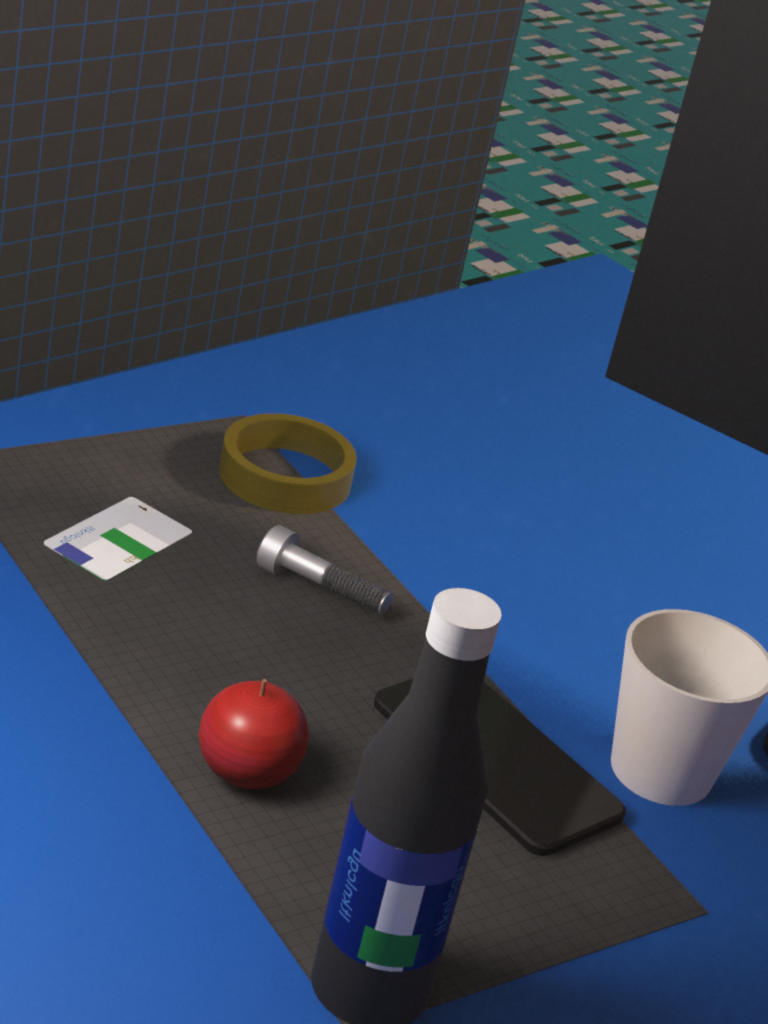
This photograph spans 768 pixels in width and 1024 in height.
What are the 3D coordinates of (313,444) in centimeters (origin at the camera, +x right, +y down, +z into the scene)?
(-5.0, -4.8, 138.7)

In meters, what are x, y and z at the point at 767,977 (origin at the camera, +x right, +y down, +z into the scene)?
(0.202, 0.245, 1.033)

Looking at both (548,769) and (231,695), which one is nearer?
(231,695)

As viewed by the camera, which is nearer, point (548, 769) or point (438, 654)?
point (438, 654)

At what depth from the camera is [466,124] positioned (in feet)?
6.023

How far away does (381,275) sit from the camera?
186.4cm

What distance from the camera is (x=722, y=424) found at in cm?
121.8

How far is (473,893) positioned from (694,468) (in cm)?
53.5

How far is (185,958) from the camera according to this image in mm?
966

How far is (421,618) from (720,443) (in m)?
0.385

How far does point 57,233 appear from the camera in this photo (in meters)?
1.558

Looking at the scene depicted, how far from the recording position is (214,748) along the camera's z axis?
3.458ft

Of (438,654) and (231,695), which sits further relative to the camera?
(231,695)

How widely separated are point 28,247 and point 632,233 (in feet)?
7.370

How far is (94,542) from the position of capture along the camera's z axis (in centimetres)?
125.0

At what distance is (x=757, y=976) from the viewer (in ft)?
3.386

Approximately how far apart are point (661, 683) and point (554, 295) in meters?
0.674

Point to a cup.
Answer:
[676, 724]
